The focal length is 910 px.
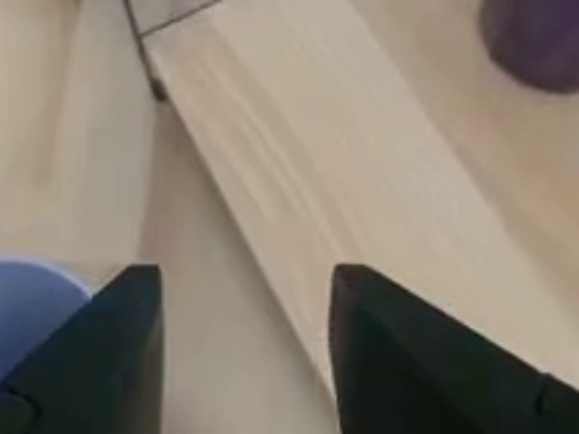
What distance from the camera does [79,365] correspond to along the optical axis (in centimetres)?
7.6

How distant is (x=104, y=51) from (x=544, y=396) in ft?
1.240

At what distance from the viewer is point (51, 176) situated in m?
0.404

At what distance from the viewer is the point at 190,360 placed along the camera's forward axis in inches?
14.78

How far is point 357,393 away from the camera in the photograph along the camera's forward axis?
3.97 inches

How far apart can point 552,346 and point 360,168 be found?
0.093m

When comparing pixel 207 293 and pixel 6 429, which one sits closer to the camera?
pixel 6 429

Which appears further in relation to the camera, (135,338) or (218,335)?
(218,335)

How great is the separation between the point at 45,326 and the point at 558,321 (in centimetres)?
17.7

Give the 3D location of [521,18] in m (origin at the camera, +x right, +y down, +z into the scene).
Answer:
(0.080, -0.070, 0.325)

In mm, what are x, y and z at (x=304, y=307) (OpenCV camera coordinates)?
(4, 32, 337)

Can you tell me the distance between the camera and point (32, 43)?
42.9cm

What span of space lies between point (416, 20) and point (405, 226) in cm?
9.0

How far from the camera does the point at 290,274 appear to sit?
34.1 cm

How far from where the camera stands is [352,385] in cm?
10.2

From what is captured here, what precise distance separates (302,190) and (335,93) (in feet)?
0.144

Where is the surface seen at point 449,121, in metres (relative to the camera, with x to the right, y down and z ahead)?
(0.061, -0.038, 0.361)

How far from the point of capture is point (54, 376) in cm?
7.4

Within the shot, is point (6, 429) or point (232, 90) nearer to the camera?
point (6, 429)

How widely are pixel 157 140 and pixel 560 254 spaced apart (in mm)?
177

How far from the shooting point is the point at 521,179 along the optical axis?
35.2 centimetres
